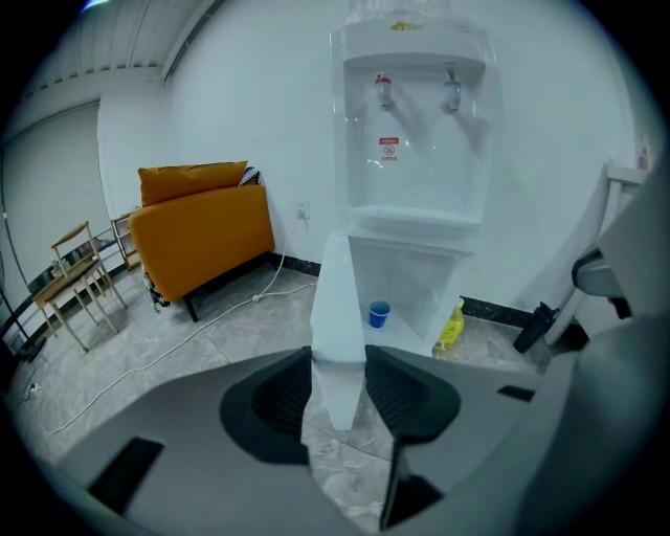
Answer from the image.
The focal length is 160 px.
How far into the scene is the spot at 411,240, counting from the camera? Around 27.1 cm.
Camera distance of the spot at 220,325? It's 57.9 cm away.
Point to a blue cup, then give the depth in centimeters. Not visible? Then just say none. 377,313, 48.0 cm
